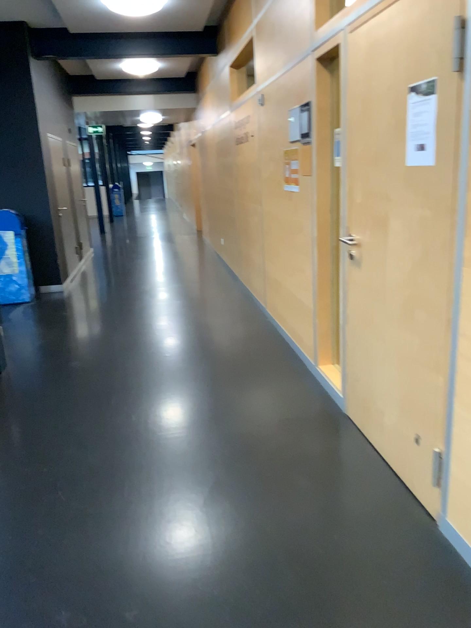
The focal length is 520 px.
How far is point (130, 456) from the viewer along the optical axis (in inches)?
107

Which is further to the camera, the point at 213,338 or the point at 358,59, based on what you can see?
the point at 213,338

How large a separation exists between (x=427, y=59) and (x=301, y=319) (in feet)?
7.12

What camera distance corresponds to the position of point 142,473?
8.37 feet

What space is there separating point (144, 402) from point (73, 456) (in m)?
0.67

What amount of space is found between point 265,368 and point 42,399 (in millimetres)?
1543

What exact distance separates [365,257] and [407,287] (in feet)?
1.50

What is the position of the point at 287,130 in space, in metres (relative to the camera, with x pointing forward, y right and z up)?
(3.70, 0.37, 1.26)

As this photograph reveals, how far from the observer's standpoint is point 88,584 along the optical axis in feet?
6.16

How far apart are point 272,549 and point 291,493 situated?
38cm

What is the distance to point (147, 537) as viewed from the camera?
2102 mm

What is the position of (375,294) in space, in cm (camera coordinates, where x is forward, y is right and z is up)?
(249, 67, 6)

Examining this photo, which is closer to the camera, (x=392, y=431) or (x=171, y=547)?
(x=171, y=547)

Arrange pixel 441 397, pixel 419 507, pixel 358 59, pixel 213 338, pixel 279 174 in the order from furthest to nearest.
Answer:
pixel 213 338 → pixel 279 174 → pixel 358 59 → pixel 419 507 → pixel 441 397

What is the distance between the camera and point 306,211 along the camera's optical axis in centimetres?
348

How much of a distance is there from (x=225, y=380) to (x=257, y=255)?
1732mm

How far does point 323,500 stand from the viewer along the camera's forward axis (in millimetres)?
2283

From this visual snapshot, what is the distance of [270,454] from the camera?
268 cm

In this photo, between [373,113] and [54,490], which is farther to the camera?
[54,490]

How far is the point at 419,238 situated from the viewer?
2016 mm

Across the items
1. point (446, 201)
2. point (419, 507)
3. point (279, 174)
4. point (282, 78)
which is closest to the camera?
point (446, 201)

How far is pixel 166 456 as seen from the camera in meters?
2.69

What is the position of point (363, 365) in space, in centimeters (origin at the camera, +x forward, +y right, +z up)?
(273, 67, -31)
